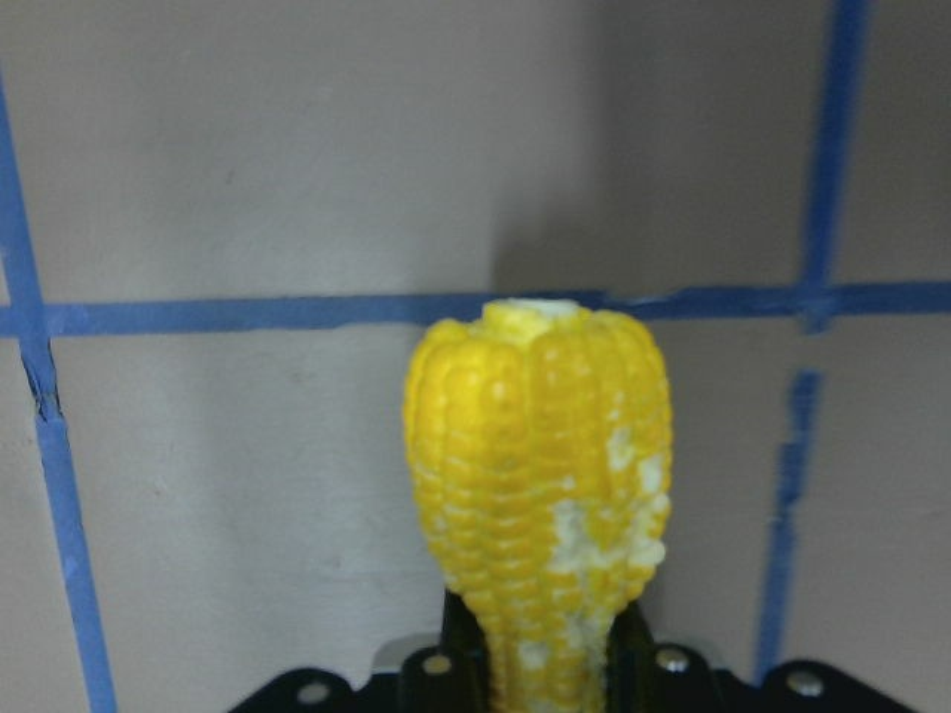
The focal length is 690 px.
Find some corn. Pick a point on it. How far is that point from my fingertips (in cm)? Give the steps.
Where the fingertips would meet: pixel (532, 606), depth ≈ 16.0 cm
Corn: pixel (537, 407), depth ≈ 11.6 cm
Forward = object depth − fingertip depth = 11.6 − 16.0 = -4.4 cm
Right of the fingertips ≈ -0.3 cm
Down from the fingertips ≈ -4.9 cm
Straight-line distance = √(forward² + right² + down²) = √((-4.4)² + (-0.3)² + (-4.9)²) = 6.6 cm
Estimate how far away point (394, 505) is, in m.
0.227
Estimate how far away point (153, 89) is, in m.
0.191
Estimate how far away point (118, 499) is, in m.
0.226
